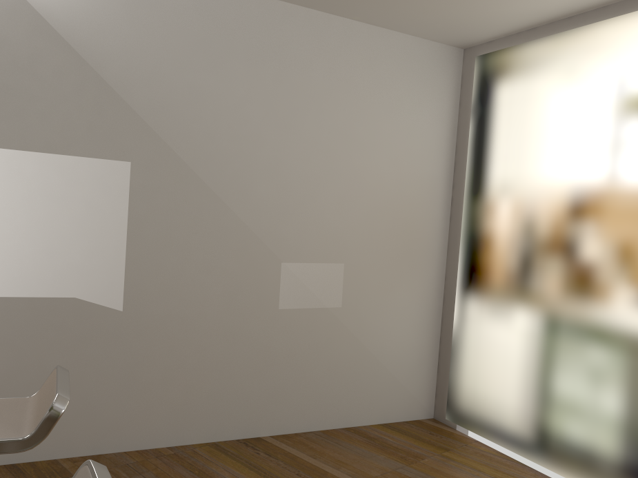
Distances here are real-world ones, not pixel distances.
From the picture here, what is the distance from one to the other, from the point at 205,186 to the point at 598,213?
2251mm

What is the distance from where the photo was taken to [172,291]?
358 cm

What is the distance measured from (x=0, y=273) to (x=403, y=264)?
8.36 ft

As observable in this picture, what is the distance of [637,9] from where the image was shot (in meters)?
3.28

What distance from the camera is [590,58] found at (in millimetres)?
3509

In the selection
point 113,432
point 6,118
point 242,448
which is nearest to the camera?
point 6,118

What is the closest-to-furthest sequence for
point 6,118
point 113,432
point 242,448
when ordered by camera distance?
point 6,118 < point 113,432 < point 242,448

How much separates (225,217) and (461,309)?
1.81 meters

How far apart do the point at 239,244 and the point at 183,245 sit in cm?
35

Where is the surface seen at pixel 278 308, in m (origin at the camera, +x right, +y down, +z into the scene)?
(-0.26, 0.44, 3.92)

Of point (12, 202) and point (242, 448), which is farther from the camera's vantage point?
point (242, 448)

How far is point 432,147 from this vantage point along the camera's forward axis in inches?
174

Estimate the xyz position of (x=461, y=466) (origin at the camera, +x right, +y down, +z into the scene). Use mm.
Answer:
(856, 1367, 3686)

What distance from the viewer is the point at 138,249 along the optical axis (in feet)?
11.4

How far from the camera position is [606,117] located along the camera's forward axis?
3394mm

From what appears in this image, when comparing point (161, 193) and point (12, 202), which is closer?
point (12, 202)

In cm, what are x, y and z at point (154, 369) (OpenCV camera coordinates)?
(-95, 76, 356)

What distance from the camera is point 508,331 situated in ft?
13.0

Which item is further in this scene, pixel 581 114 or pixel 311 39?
pixel 311 39

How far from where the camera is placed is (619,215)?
130 inches

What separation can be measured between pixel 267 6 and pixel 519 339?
2607 millimetres

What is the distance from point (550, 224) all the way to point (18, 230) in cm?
300

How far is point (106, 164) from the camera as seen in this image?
11.0 ft
